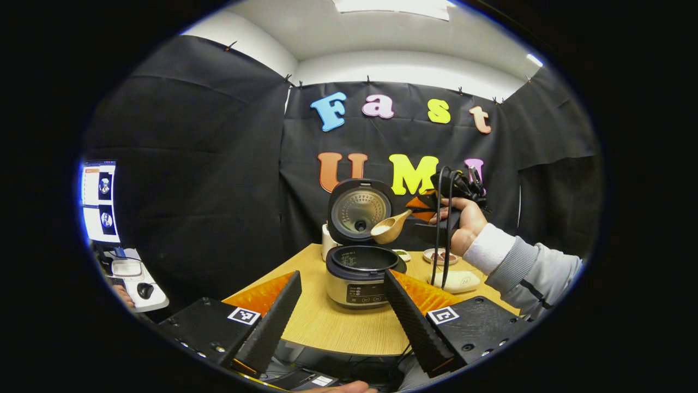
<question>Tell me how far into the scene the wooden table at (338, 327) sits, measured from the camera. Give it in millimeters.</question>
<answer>299mm</answer>
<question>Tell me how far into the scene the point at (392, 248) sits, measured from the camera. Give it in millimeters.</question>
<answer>1046mm</answer>
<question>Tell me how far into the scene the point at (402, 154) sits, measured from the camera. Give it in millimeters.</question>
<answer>1060mm</answer>
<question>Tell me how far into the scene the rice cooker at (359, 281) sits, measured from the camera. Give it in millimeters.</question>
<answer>351mm</answer>
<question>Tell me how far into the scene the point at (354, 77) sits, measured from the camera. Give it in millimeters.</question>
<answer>1041mm</answer>
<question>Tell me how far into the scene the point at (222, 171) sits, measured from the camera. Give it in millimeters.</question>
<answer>703mm</answer>
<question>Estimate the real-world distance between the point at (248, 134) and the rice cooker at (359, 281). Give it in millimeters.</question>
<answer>1003mm</answer>
